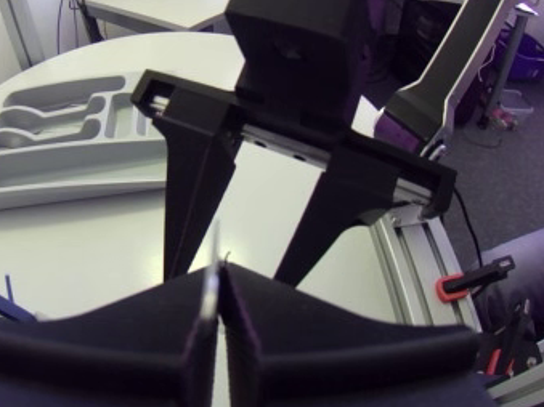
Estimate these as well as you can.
Q1. Depth-wise, how much farther is the surface at [381, 58] than the surface at [124, 194]?
(1) 167.8 cm
(2) 415.3 cm
(3) 264.0 cm
A1. 1

Q2. distance from camera to the surface at [323, 226]?
(1) 14.7 cm
(2) 37.0 cm
(3) 23.3 cm
A2. 1

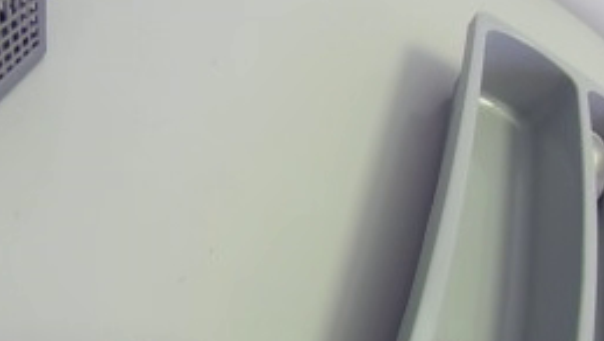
Q3. Depth-wise, how much farther is the surface at [178, 80] than the surface at [33, 33]?
(1) 4.2 cm
(2) 2.0 cm
A3. 1

Q4. distance from camera to the organizer near [495, 136]?
(1) 34.9 cm
(2) 17.7 cm
A4. 1

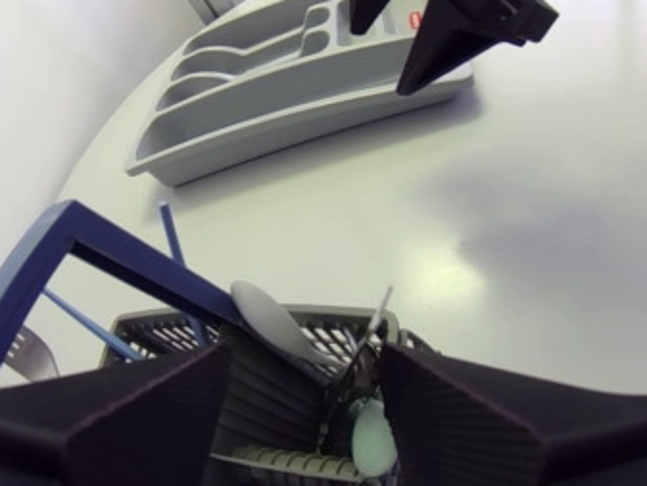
Q5. Depth-wise, how much farther is the surface at [571, 35] than the surface at [250, 390]?
(1) 11.2 cm
(2) 36.5 cm
(3) 16.6 cm
(4) 24.6 cm
A5. 3

Q6. distance from camera to the spoon near [369, 444]?
(1) 12.1 cm
(2) 26.3 cm
A6. 1

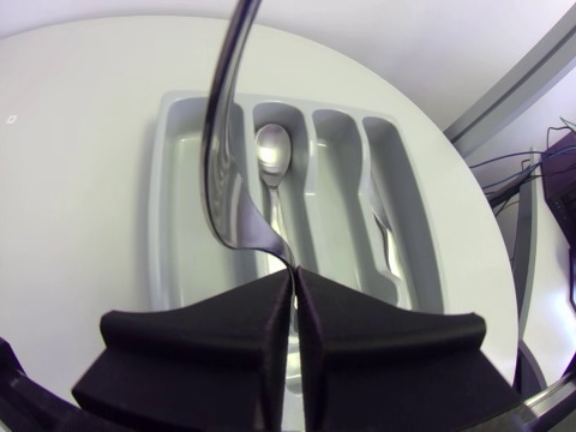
Q7. distance from camera to the spoon near [274, 149]?
(1) 28.8 cm
(2) 49.7 cm
(3) 16.7 cm
A7. 1

